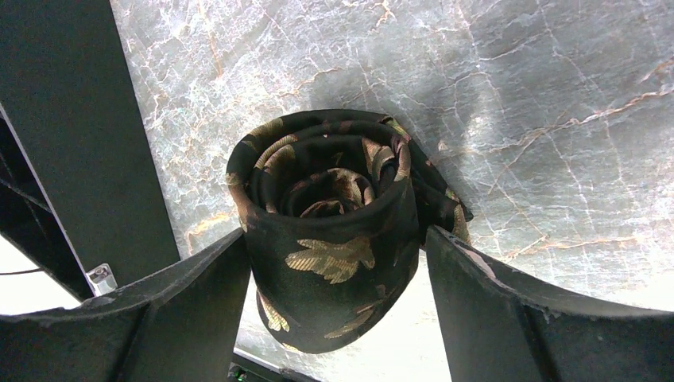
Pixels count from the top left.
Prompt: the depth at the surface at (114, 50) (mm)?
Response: 232 millimeters.

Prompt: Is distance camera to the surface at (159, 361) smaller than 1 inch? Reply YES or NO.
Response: NO.

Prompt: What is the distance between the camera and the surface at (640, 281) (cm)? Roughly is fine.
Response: 13 centimeters.

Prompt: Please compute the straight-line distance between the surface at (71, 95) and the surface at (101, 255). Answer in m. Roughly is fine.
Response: 0.13 meters.

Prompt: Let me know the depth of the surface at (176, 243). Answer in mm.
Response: 333 millimeters.

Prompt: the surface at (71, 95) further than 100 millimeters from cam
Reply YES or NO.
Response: YES.

